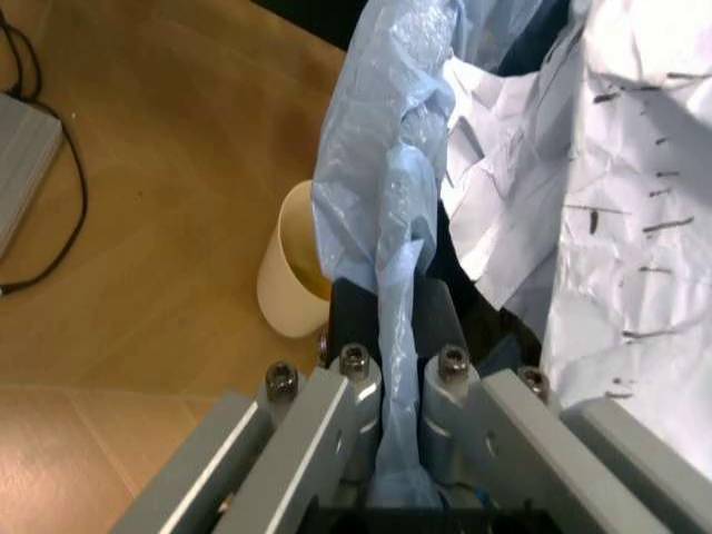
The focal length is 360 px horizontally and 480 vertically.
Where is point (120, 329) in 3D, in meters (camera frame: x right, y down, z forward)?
(-0.479, 0.093, 0.739)

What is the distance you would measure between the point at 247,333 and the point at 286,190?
0.347 metres

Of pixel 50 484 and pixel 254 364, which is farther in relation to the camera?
pixel 254 364

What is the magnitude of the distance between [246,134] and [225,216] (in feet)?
0.732

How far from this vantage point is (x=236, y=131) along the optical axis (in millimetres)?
1030

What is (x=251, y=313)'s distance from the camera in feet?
2.925

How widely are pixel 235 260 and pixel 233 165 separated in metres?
0.216

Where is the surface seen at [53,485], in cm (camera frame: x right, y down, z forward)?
(-52.0, 28.1, 62.2)

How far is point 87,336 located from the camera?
27.87 inches

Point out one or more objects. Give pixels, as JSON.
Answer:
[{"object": "cream cup", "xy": [292, 274]}]

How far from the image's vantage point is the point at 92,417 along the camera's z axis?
67.5 centimetres

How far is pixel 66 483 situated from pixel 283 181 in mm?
706

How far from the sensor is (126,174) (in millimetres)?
837

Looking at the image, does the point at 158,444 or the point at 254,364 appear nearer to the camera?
the point at 158,444

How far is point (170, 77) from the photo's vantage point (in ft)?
3.193

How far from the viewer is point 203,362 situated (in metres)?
0.801

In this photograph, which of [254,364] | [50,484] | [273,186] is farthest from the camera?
[273,186]

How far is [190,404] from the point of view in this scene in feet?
2.502
